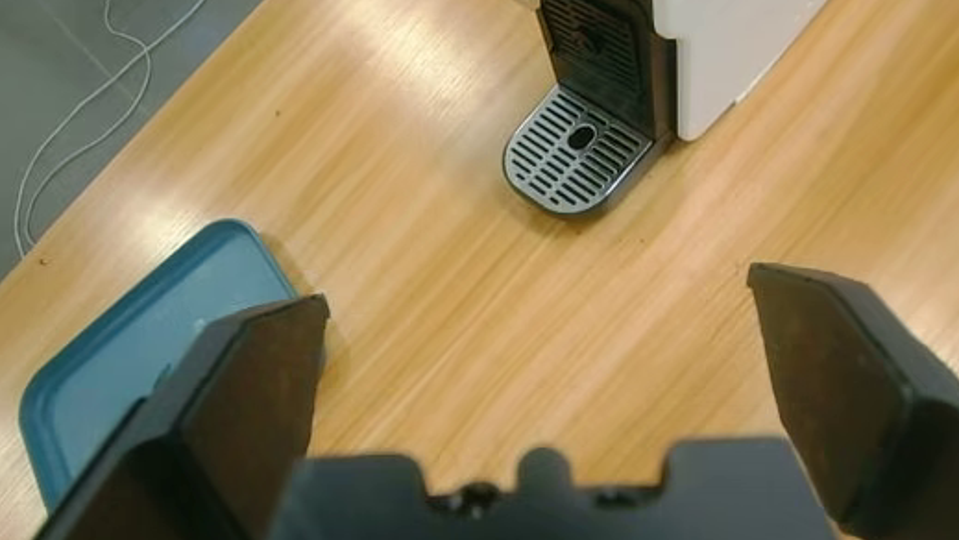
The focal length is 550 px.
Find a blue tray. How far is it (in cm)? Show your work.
Pixel: (222, 272)
Endpoints: (28, 453), (265, 247)
Size in the image = √((265 − 28)² + (453 − 247)²) = 314 px
Real size ≈ 24.0 cm
Distance = focal length × real size / size in the image = 550 × 24.0 / 314 = 42.0 cm
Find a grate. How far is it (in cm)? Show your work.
Pixel: (568, 159)
Endpoints: (541, 206), (601, 110)
Size in the image = √((601 − 541)² + (206 − 110)²) = 113 px
Real size ≈ 7.4 cm
Distance = focal length × real size / size in the image = 550 × 7.4 / 113 = 36.0 cm
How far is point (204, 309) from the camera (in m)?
0.418
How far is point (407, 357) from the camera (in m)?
0.370
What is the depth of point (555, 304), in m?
0.355
